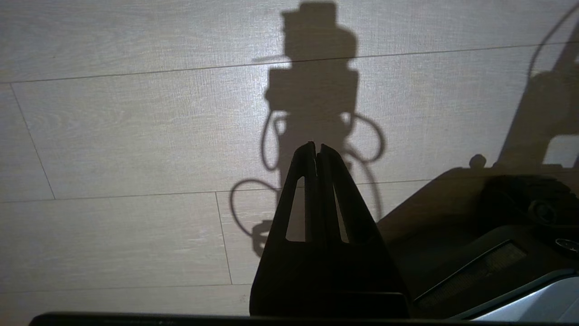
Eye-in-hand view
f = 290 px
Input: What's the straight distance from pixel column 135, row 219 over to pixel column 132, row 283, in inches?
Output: 5.9 in.
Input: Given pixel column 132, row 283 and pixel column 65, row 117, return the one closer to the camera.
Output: Pixel column 65, row 117.
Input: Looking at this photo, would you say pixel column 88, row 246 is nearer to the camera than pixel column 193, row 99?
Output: No.
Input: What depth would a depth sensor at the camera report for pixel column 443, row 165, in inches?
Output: 18.5 in.
